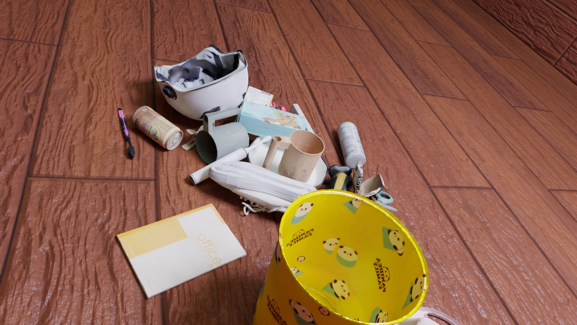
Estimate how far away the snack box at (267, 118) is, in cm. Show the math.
Edge pixels: (240, 111), (306, 129)
Physical span ~ 17.8 cm
Apparent span = sqrt((306 - 240)**2 + (129 - 111)**2) = 68 px
Focal length ~ 410 px
Depth = focal length * physical span / apparent span = 410 * 17.8 / 68 = 107.3 cm
